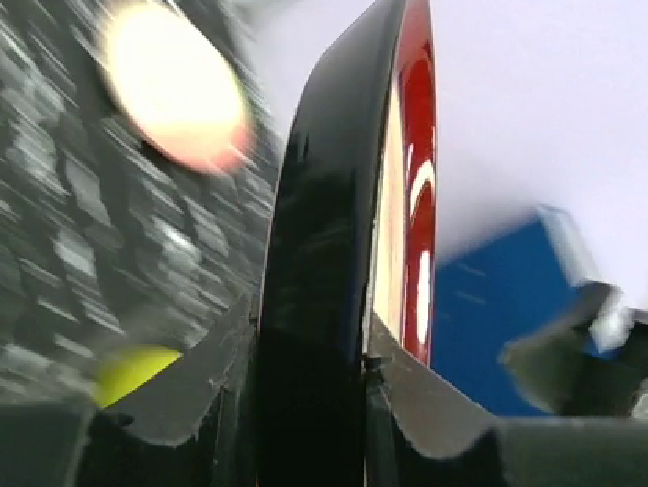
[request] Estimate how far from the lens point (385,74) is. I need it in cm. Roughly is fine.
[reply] Depth: 12 cm.
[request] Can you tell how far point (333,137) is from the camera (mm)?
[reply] It's roughly 117 mm from the lens.
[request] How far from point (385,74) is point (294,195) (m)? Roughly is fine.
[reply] About 0.03 m, straight-line.
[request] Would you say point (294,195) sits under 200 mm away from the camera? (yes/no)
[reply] yes
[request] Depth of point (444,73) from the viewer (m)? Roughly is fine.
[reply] About 0.83 m.
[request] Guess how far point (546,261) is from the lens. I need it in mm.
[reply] Point (546,261) sits about 720 mm away.
